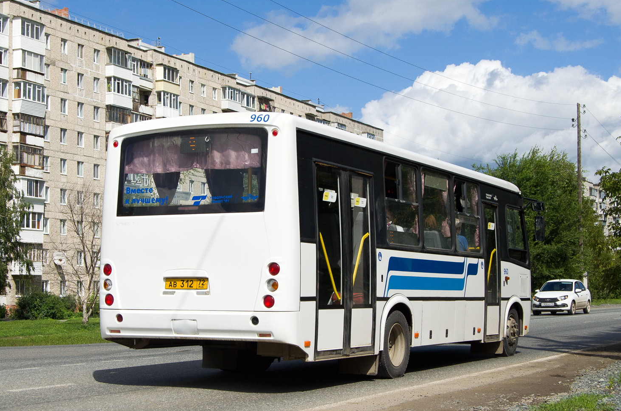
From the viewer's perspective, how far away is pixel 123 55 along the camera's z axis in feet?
230

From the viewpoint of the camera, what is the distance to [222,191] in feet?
29.1

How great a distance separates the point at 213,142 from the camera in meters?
9.05

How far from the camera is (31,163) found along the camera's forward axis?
2398 inches

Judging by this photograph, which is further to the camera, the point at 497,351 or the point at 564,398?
the point at 497,351

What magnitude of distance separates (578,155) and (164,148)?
5074cm

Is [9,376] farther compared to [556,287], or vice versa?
[556,287]

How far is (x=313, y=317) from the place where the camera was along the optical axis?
877 centimetres

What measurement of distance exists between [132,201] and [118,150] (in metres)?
0.74

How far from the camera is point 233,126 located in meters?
8.99

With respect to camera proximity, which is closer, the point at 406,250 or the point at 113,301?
the point at 113,301

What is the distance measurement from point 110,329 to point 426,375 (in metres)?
4.93

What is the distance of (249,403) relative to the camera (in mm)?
8337

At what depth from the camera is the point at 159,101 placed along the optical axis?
7308 cm

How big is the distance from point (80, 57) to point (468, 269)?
59778mm

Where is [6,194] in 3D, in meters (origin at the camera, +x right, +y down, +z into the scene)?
(-21.86, -0.78, 54.69)

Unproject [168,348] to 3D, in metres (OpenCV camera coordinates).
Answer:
(-3.33, 3.34, 17.77)

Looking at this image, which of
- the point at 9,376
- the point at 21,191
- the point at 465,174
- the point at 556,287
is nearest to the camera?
the point at 9,376

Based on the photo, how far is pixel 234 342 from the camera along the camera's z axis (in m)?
8.93

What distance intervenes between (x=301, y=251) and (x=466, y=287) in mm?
5039

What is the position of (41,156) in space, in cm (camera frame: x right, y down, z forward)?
(-2185, -401, 6181)

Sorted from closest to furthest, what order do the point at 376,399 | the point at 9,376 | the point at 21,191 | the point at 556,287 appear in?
the point at 376,399 < the point at 9,376 < the point at 556,287 < the point at 21,191

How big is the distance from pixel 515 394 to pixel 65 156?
6004 cm
